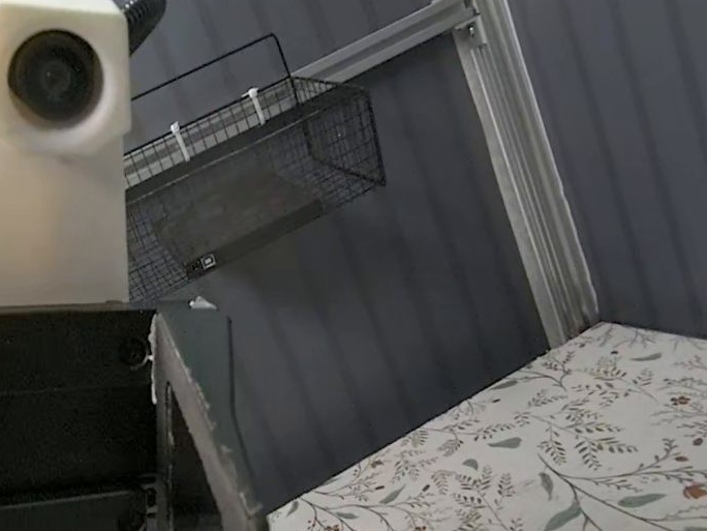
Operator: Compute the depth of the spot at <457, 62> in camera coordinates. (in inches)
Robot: 35
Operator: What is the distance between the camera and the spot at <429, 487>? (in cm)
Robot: 68
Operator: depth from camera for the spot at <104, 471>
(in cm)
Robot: 18
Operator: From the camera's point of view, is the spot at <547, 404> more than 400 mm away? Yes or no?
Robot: yes
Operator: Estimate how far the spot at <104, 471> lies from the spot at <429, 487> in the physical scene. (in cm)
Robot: 54
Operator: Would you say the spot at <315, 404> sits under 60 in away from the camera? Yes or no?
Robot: yes
